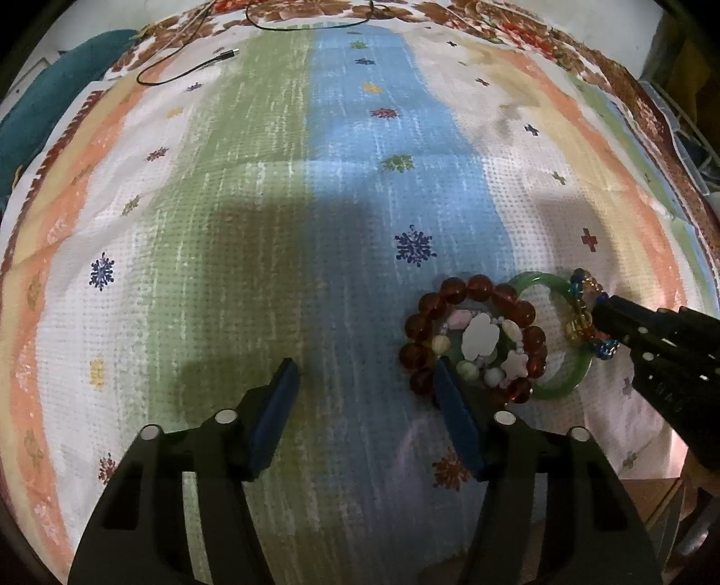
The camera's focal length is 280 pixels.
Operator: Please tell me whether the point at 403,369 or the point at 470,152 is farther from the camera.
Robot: The point at 470,152.
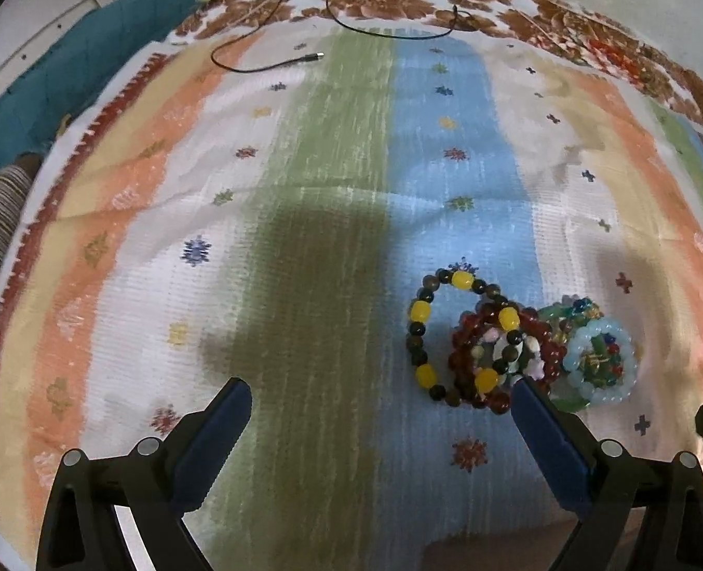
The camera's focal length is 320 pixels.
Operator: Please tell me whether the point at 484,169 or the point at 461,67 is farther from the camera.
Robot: The point at 461,67.
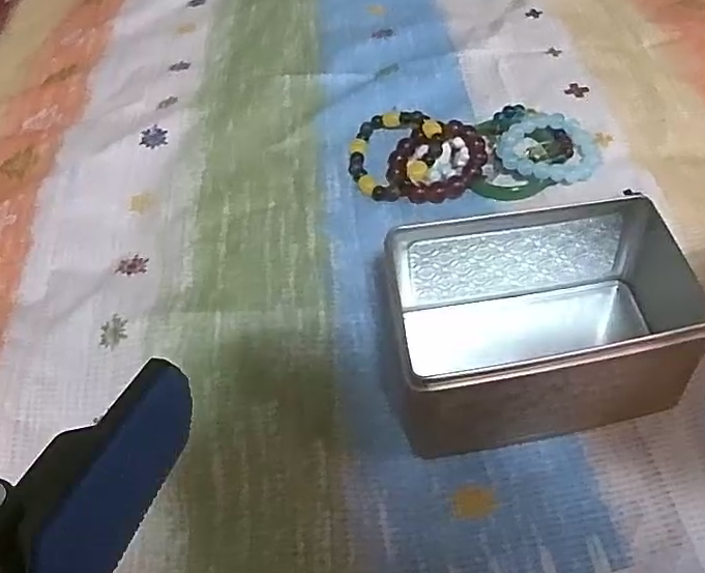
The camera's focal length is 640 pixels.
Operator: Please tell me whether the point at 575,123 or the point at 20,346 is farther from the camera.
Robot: The point at 575,123.
